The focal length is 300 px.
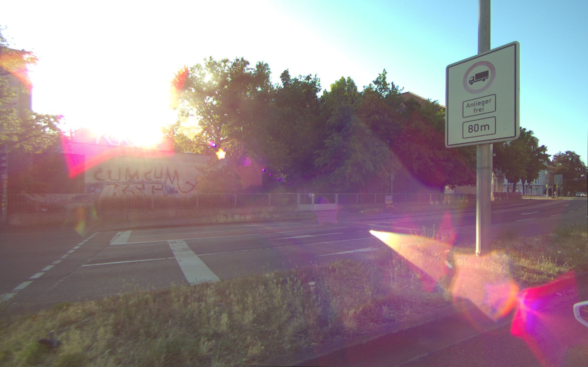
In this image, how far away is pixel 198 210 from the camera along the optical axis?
17988 millimetres

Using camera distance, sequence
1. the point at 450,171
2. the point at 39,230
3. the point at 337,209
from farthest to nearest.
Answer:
the point at 450,171 → the point at 337,209 → the point at 39,230

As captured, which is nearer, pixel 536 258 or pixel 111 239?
pixel 536 258

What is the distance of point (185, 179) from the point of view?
29390mm

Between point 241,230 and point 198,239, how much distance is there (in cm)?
233

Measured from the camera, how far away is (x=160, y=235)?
34.9ft

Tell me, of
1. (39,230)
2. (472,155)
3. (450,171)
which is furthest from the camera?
(472,155)

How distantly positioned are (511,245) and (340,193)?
88.3ft

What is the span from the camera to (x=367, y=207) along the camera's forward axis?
22359mm

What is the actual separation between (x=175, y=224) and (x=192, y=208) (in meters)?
3.36

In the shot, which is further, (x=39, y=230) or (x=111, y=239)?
(x=39, y=230)

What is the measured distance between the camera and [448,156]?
29342mm

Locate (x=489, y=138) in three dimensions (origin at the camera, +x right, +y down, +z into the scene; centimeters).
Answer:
(345, -82, 538)

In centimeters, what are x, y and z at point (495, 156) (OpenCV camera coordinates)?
(3123, -435, 4713)

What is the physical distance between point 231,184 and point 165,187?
11778 mm

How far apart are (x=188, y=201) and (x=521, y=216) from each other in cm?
1788

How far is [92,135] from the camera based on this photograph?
25323mm

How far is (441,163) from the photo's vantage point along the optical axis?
3015 centimetres

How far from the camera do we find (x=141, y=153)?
2649cm

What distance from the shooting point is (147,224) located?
14056 mm

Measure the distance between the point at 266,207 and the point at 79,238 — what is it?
11819mm

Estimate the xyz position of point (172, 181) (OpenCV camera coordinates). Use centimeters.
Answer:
(-1167, -35, 2843)

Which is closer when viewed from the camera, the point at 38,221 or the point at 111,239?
the point at 111,239
